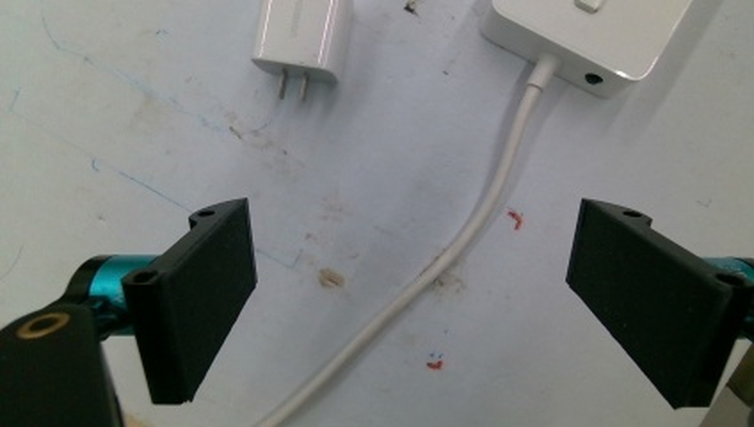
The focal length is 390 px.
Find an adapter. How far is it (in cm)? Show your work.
Position in the image: (299, 40)
Edges: (255, 49), (345, 49)
Apparent size = 345 - 255 = 90 px
Actual size ≈ 4.9 cm
Depth = focal length × actual size / apparent size = 390 × 4.9 / 90 = 21.2 cm
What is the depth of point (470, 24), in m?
0.220
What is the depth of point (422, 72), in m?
0.223
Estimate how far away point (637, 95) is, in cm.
21.3
